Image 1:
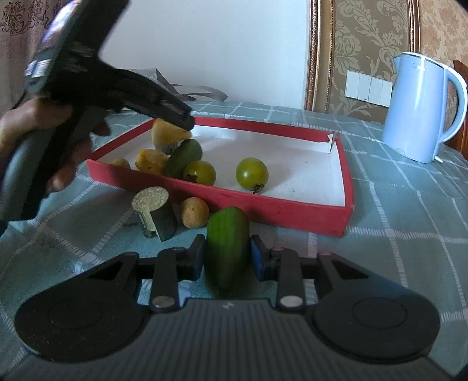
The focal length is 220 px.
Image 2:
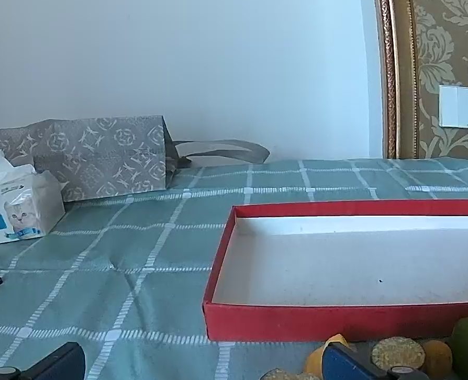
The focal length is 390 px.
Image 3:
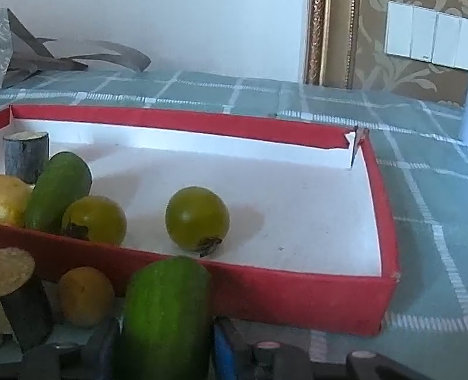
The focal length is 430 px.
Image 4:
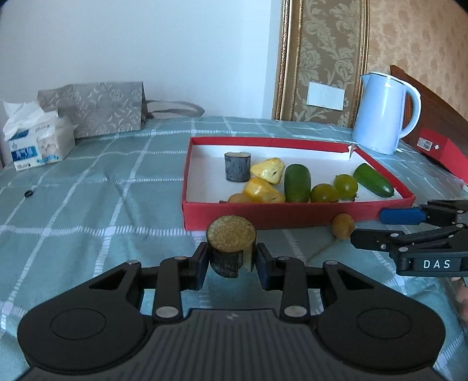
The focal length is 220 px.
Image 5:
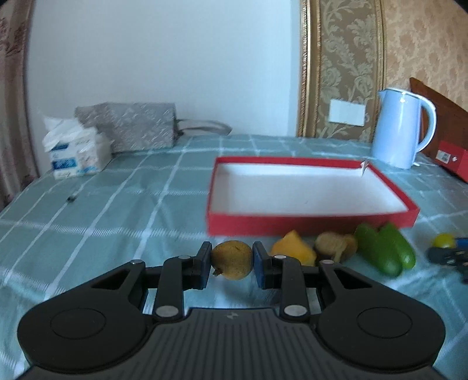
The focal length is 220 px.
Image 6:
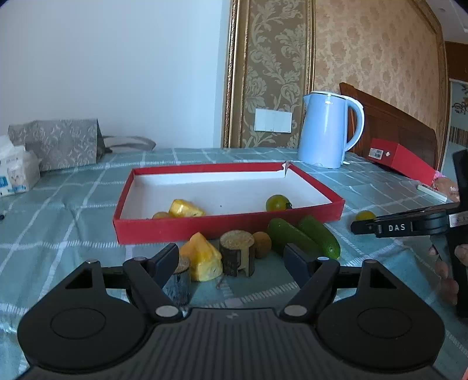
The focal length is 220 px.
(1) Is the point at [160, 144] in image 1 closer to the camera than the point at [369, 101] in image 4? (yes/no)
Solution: Yes.
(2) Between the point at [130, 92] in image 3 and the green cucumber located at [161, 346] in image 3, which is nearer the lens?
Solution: The green cucumber located at [161, 346] in image 3.
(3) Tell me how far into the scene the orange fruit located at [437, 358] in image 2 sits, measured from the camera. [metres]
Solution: 0.200 metres.
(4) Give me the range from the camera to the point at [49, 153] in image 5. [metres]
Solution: 0.359 metres.
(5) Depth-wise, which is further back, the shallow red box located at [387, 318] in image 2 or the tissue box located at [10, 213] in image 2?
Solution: The tissue box.
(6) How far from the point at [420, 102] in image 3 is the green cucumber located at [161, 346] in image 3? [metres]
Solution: 0.592 metres.
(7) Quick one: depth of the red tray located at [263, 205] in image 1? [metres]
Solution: 0.179 metres.
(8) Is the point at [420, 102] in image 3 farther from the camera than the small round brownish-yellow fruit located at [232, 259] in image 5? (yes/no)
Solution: Yes.
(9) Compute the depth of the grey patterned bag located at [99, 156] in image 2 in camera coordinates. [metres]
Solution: 0.581 metres.
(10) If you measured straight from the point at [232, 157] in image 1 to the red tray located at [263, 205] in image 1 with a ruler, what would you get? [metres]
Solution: 0.136 metres.
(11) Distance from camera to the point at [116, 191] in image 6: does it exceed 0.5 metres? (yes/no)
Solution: No.
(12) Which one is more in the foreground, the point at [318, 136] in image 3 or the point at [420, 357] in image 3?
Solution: The point at [420, 357] in image 3.
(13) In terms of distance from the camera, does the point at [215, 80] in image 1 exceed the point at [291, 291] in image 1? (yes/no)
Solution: Yes.
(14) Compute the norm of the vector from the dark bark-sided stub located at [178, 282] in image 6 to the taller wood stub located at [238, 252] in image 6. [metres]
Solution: 0.059 metres.
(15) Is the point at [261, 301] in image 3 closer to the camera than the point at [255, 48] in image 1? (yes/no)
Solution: Yes.
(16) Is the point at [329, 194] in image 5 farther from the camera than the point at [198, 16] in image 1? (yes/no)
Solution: No.
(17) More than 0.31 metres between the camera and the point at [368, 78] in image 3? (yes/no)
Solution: Yes.
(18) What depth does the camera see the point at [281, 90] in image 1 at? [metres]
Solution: 0.723 metres.
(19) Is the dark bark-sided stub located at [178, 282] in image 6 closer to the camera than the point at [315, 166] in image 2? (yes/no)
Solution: Yes.
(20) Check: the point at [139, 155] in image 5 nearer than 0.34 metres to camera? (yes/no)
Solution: No.
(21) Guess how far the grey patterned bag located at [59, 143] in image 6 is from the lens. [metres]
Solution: 0.411 metres.
